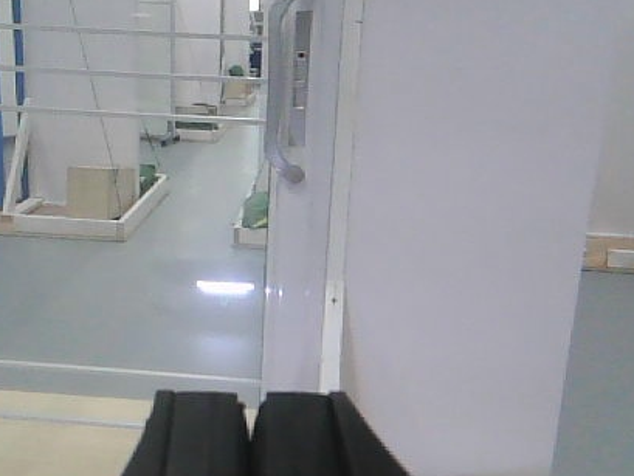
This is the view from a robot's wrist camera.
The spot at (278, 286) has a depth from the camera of 1.327 meters.
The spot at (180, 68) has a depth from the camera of 1.296 meters.
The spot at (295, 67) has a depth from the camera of 1.275 meters.
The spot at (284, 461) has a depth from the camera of 0.093 meters.
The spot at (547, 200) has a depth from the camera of 1.322 meters.
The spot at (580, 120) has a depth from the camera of 1.311 meters.
